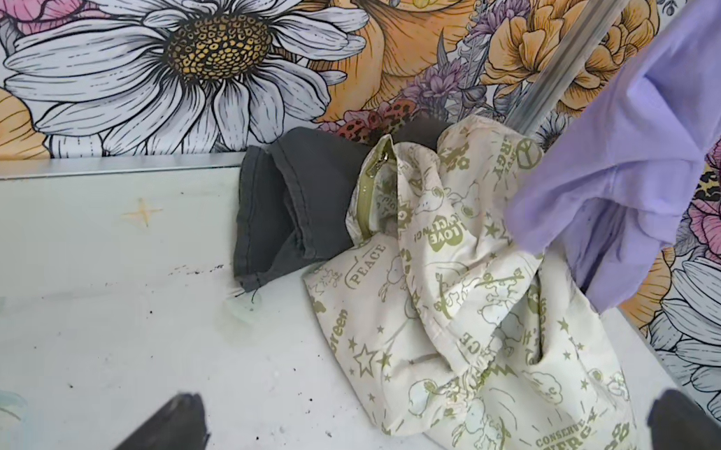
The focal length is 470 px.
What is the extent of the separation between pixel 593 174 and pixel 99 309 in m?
0.397

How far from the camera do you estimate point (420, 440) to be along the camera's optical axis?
1.498 feet

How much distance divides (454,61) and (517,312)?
0.382 m

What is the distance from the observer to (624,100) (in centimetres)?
23.0

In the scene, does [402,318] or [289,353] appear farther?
[289,353]

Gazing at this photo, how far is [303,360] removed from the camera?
465 millimetres

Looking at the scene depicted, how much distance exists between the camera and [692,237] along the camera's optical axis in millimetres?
647

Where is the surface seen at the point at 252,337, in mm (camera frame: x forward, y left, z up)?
(463, 92, -90)

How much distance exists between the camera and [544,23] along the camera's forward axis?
0.686 m

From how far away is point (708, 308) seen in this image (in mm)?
645

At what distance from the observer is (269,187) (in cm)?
54.7

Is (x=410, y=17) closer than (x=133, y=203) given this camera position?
No

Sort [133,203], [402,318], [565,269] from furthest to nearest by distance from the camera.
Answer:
[133,203], [402,318], [565,269]

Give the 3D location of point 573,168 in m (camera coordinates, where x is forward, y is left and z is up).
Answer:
(0.275, -0.132, 0.033)

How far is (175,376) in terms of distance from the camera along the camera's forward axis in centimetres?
42.2

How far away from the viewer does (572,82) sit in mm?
771

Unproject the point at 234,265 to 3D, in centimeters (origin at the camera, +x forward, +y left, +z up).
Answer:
(49.3, 11.8, -3.2)

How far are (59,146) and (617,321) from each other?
0.717 m

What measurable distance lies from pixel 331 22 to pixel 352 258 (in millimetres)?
252

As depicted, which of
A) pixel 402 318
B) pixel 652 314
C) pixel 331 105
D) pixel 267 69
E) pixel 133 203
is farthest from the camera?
pixel 652 314

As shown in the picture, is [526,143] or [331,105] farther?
[331,105]

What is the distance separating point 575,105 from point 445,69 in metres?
0.276

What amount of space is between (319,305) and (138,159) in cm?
25.9
